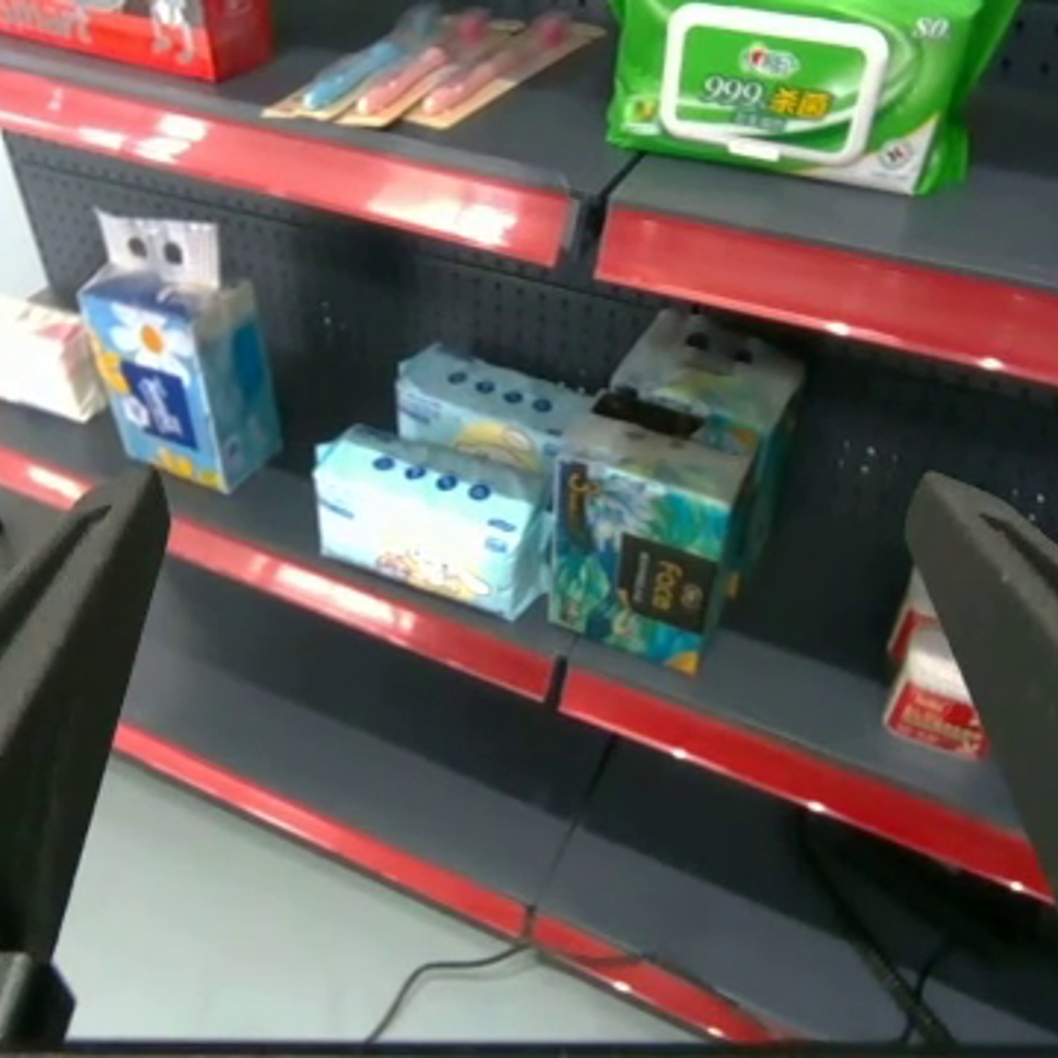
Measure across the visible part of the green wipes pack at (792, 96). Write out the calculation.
Physical size ≈ 18.7 cm
Endpoints: (615, 96), (965, 96)
Apparent size = 965 − 615 = 350 px
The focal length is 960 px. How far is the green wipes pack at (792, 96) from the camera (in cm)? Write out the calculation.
Depth = focal length × physical size / apparent size = 960 × 18.7 / 350 = 51.3 cm
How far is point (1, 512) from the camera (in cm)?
155.0
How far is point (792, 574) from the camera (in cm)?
87.0
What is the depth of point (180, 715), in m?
1.18
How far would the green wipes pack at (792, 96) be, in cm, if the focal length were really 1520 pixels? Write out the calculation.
Depth = focal length × physical size / apparent size = 1520 × 18.7 / 350 = 81.2 cm
